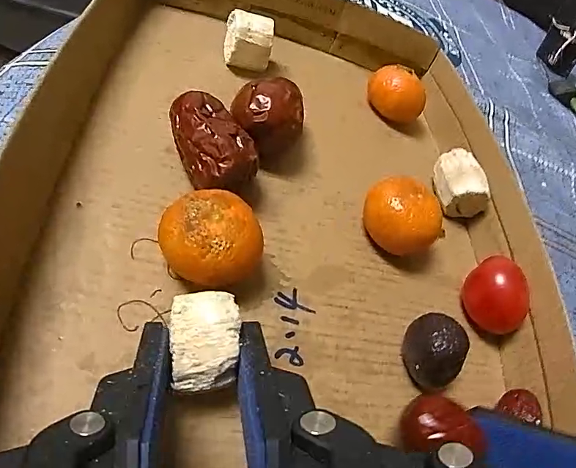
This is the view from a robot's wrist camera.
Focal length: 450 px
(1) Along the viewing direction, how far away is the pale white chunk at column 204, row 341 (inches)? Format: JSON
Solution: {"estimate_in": 4.5}
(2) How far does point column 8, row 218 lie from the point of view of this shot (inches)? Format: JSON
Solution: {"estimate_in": 4.3}
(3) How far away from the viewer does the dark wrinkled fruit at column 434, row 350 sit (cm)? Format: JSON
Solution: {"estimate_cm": 14.1}
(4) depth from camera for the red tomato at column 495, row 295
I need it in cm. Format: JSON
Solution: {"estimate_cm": 16.8}
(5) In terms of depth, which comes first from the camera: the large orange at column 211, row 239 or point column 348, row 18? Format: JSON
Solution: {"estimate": "large orange at column 211, row 239"}
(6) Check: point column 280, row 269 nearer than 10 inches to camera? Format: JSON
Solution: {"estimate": true}
